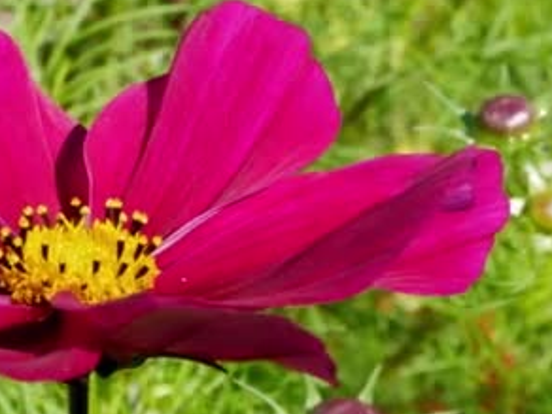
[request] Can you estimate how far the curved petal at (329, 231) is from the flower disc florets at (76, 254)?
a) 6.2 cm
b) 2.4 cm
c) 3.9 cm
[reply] b) 2.4 cm
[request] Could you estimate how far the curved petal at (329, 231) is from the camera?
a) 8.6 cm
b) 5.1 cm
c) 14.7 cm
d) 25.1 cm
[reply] d) 25.1 cm
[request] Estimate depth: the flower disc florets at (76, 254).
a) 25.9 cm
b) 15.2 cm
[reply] a) 25.9 cm
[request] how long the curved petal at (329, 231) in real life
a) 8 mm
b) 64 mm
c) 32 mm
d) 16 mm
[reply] c) 32 mm
